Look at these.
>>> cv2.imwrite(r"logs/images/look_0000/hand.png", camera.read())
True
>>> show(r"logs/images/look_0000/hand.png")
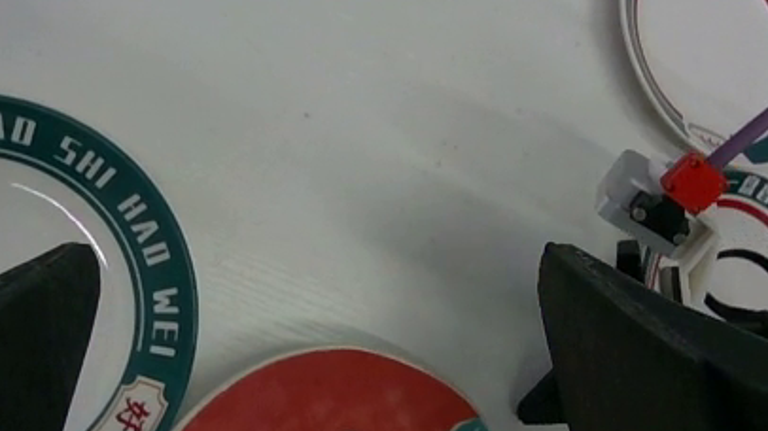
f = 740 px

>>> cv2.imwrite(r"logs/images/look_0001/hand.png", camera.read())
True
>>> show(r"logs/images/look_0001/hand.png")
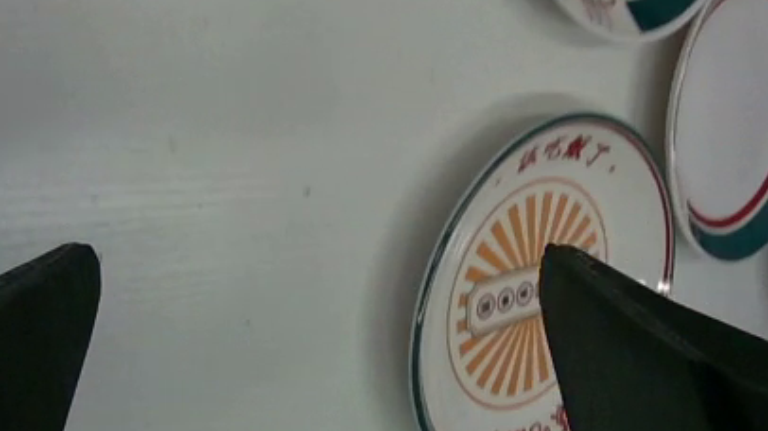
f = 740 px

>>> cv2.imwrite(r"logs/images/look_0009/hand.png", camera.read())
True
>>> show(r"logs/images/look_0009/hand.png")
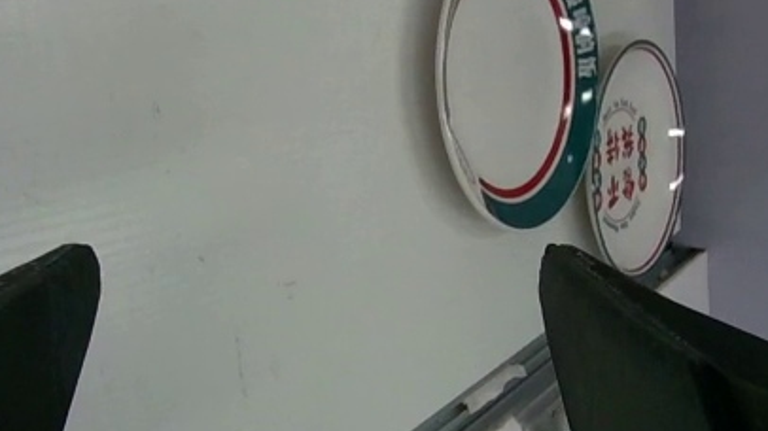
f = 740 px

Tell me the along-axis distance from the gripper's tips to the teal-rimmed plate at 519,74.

11.0 in

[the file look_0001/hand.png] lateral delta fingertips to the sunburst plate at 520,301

3.8 in right

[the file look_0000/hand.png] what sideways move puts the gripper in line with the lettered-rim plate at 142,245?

3.5 in left

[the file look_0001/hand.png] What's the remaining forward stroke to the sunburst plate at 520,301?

4.3 in

